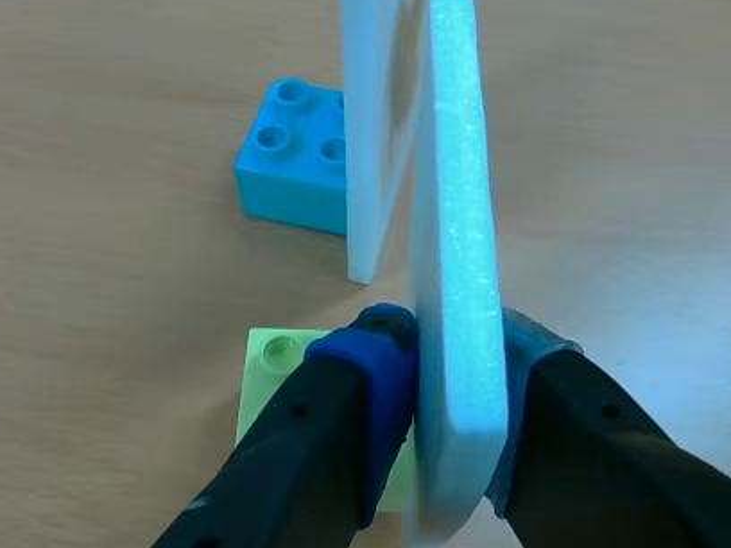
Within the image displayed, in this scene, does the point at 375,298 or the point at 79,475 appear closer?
the point at 79,475

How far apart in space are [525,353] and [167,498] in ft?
0.259

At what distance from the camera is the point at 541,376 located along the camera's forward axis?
0.382ft

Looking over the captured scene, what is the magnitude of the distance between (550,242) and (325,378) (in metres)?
0.088

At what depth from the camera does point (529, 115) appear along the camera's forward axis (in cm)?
20.4

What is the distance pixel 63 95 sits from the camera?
0.200 metres

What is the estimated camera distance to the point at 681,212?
189mm

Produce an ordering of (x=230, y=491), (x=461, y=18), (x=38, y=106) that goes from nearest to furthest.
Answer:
(x=230, y=491) → (x=461, y=18) → (x=38, y=106)

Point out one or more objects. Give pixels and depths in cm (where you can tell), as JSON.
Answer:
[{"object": "blue brick", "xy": [292, 160], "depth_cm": 16.5}, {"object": "light green brick", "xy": [267, 389]}]

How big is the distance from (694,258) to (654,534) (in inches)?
4.42

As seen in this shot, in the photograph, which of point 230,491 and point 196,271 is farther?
point 196,271

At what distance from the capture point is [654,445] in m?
0.096

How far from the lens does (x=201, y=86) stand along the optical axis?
0.205 metres

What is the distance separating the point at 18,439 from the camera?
14.9cm

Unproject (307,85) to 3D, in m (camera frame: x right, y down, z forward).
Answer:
(-0.014, -0.046, 0.176)

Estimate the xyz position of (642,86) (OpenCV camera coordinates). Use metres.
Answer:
(0.084, -0.057, 0.213)

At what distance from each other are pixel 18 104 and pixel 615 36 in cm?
18.0

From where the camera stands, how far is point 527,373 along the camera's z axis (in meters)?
0.120
